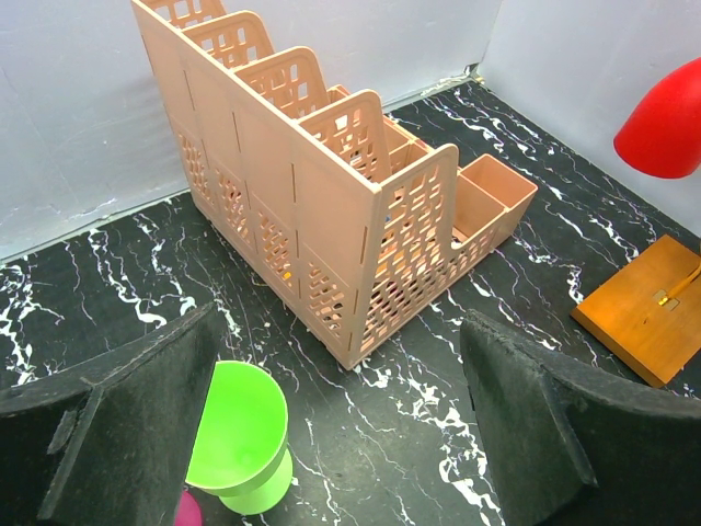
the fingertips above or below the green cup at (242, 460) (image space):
above
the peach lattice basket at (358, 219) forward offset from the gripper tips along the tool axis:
0.12 m
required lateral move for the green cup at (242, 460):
left
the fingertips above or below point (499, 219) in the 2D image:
below
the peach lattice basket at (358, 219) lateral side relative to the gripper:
right
